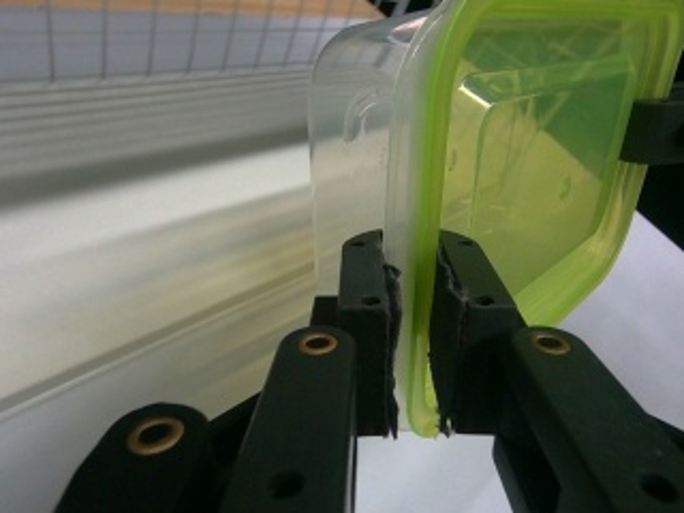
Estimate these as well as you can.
measured distance the spot at x=159, y=345 to the spot at x=661, y=304 (millimetres) = 376
the spot at x=661, y=304 camera distance (millimetres) = 364
greater camera distance (the spot at x=488, y=469, the spot at x=28, y=417) = spot at x=488, y=469
